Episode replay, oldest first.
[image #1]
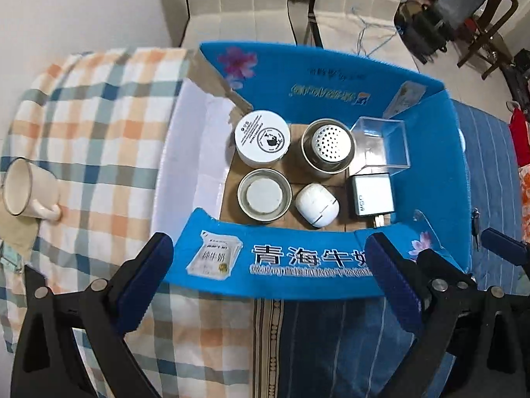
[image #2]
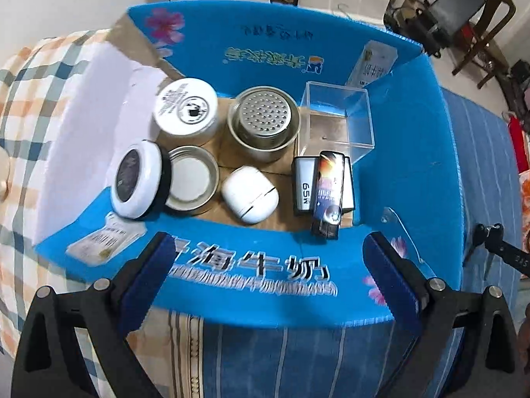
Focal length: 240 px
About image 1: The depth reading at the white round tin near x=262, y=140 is 28 cm.
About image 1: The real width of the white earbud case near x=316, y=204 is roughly 5 cm.
